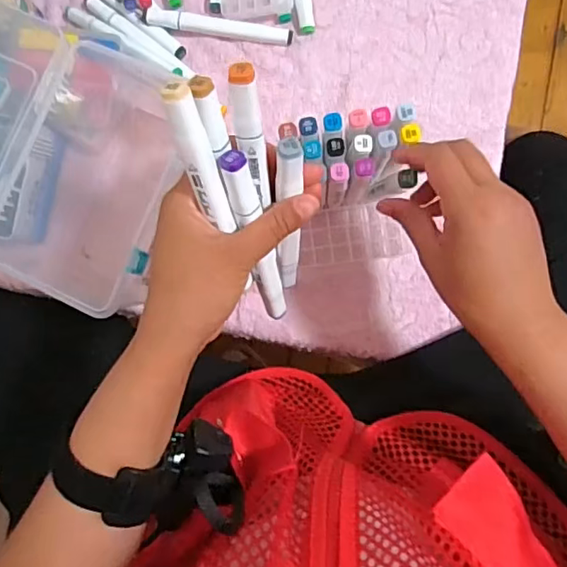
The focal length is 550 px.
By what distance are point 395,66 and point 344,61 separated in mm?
50

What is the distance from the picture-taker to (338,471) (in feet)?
1.284

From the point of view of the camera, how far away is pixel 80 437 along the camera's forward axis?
12.67 inches

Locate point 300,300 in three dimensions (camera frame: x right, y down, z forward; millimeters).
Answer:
(15, 14, 541)

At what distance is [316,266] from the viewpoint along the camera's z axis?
0.539 m

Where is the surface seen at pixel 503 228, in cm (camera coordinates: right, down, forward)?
(13.2, -3.6, 34.0)

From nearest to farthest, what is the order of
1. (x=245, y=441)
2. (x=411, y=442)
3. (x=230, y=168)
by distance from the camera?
(x=230, y=168), (x=245, y=441), (x=411, y=442)

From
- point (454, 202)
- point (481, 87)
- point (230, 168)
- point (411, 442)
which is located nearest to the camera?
point (230, 168)

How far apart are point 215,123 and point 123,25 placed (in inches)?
13.38

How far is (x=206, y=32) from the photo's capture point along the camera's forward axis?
0.537 m

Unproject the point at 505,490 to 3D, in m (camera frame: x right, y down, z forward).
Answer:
(0.139, 0.129, 0.372)

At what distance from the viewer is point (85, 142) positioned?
536 millimetres

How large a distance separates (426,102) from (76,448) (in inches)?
17.07

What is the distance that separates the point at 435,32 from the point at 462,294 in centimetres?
31.3

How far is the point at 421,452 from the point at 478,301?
17.2cm

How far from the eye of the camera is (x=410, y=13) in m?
0.535

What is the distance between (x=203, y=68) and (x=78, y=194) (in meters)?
0.186

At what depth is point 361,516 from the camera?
0.347 meters

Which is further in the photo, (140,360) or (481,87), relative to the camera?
(481,87)

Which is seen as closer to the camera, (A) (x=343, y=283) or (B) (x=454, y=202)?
(B) (x=454, y=202)

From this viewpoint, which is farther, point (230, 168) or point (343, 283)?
point (343, 283)

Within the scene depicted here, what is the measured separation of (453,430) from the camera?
47.4 cm

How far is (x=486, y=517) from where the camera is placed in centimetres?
35.6
